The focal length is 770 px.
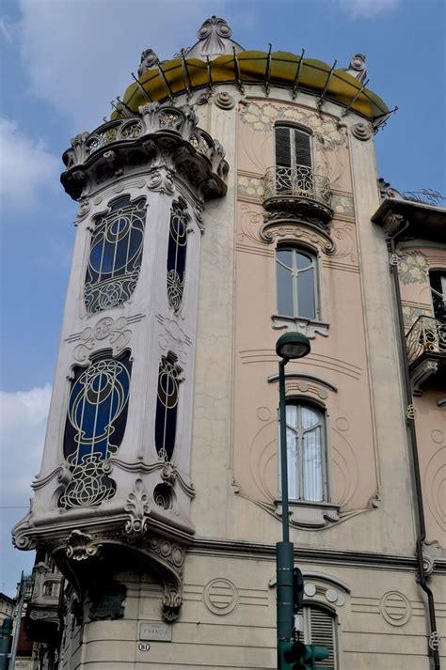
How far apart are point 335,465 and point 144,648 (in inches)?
227

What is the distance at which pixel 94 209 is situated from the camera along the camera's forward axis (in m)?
19.1

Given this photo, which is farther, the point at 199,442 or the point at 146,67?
the point at 146,67

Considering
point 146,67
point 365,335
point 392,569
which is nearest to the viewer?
point 392,569

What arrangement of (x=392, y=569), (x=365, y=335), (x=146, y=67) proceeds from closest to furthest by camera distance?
(x=392, y=569) → (x=365, y=335) → (x=146, y=67)

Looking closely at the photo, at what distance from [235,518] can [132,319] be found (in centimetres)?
474

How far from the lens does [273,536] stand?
15914 millimetres

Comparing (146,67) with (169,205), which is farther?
(146,67)

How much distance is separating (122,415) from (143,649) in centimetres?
440

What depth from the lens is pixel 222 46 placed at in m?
24.4

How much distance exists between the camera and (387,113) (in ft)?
77.3

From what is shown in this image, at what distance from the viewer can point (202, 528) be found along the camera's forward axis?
15484 millimetres

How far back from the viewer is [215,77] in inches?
880

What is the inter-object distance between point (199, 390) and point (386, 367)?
480 centimetres

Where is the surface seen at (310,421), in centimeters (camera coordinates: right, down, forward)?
(201, 200, 1773)

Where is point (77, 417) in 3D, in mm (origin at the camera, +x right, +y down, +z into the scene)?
(-3030, 1726, 16016)

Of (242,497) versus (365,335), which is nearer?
(242,497)

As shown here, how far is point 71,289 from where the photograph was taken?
1809cm

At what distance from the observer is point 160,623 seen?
14.3 meters

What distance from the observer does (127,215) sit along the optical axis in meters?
18.4

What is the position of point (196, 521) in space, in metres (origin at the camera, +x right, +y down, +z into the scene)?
(-0.54, 3.77, 15.53)

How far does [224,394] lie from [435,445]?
519 centimetres

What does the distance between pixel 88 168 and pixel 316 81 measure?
789 centimetres
